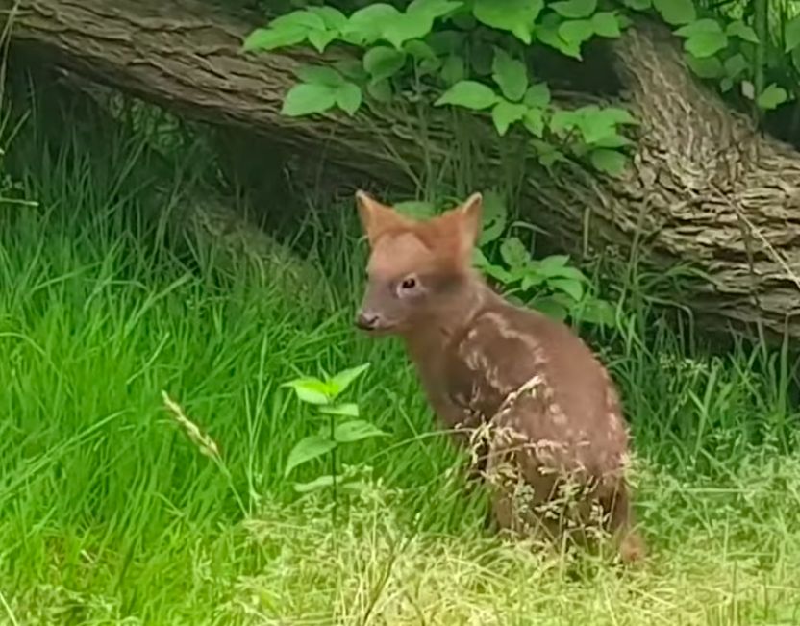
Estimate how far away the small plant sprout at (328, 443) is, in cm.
428.5
